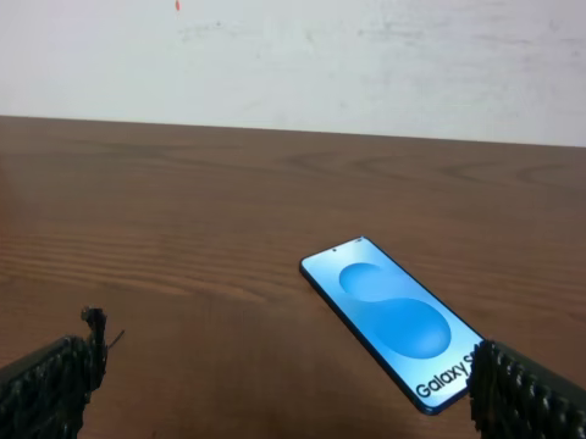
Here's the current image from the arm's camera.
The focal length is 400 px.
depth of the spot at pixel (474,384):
97 millimetres
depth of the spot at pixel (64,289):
312 millimetres
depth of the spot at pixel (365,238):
371 millimetres
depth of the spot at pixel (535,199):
458 millimetres
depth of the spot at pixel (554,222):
421 millimetres
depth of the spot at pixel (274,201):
433 millimetres
